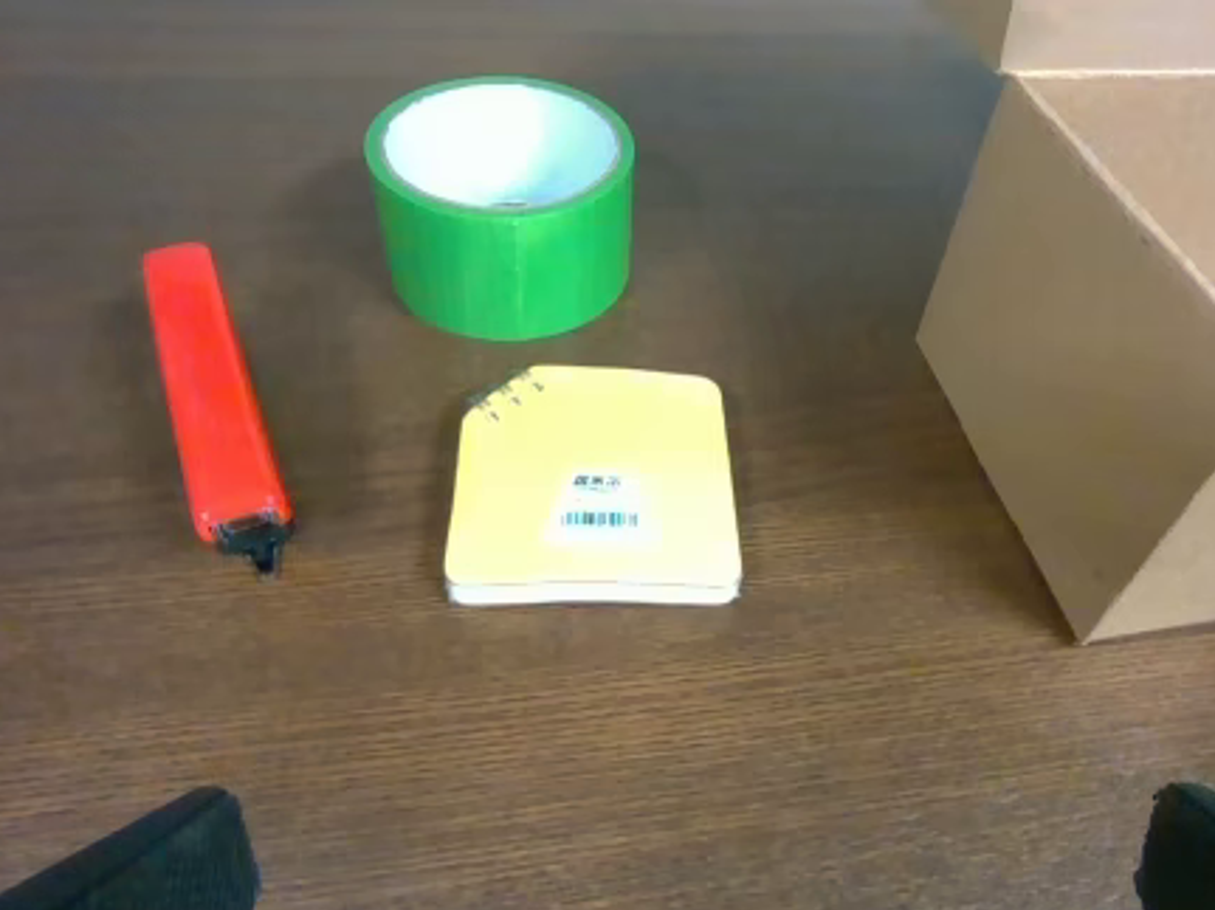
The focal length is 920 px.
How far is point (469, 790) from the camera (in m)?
0.22
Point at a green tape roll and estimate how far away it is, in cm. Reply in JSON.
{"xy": [497, 153], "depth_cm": 34.1}
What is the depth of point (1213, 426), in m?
0.20
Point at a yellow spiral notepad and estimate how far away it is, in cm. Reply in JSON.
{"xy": [590, 505], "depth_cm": 25.8}
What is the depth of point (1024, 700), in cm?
24.9
